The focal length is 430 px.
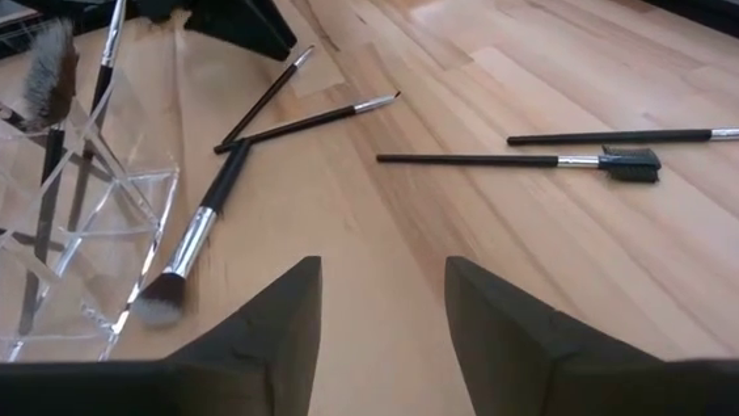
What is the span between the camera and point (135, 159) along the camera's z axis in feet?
1.00

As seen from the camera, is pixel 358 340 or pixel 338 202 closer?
pixel 358 340

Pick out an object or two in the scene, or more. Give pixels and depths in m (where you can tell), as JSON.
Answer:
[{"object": "clear plastic holder", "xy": [49, 247]}, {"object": "larger brush", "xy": [193, 247], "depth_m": 0.229}]

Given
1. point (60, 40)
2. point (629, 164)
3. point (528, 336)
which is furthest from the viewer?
point (629, 164)

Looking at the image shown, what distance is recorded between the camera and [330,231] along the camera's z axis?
0.23 m

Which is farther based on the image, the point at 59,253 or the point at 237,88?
the point at 237,88

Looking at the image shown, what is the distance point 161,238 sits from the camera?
0.809ft

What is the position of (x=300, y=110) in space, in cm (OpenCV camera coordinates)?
(-5.2, -7.3, 31.7)

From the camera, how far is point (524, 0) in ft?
1.27

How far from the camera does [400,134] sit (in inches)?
11.09

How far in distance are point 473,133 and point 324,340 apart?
16.0 cm

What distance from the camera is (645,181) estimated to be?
22.8cm

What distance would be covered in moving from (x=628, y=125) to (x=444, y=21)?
0.628 feet

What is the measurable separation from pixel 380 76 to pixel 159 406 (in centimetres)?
32.3

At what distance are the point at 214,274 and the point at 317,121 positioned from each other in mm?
132

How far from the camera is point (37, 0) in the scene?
468 millimetres

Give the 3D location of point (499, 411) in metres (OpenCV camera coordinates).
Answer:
(0.024, 0.037, 0.080)

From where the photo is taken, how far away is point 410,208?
0.24 meters
